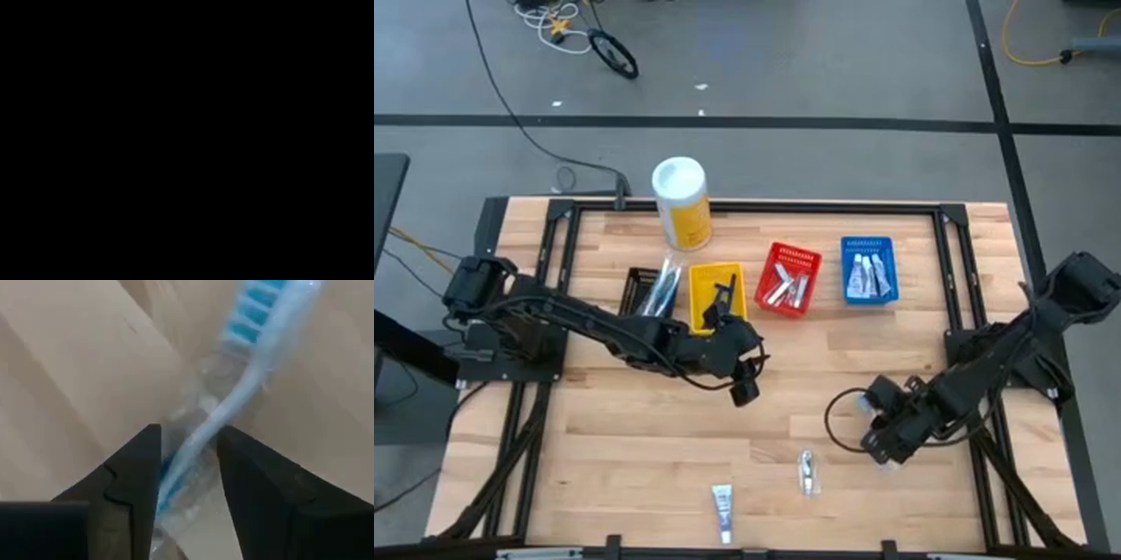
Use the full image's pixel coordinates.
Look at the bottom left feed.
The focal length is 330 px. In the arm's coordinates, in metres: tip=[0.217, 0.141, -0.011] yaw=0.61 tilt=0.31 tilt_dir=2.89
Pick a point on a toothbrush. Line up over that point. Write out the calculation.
Toothbrush: pixel (254, 373)
Where the gripper would land: (199, 436)
Offset right in the image ≈ 0.018 m
Offset up in the image ≈ 0.022 m
Image right, in the arm's axes = (cos(yaw), sin(yaw)) = (cos(0.61), sin(0.61)) = (0.820, 0.573)
Image up, in the arm's axes = (-sin(yaw), cos(yaw)) = (-0.573, 0.820)
Move = offset right * image right + offset up * image up = 0.018 * (0.820, 0.573) + 0.022 * (-0.573, 0.820) = (0.002, 0.028) m
Goal = tip + move = (0.217, 0.141) + (0.002, 0.028) = (0.219, 0.169) m
Distance to move = sqrt(0.002^2 + 0.028^2) = 0.028 m
Lined up before the move (within 0.02 m)? 0.028 >= 0.02, so no
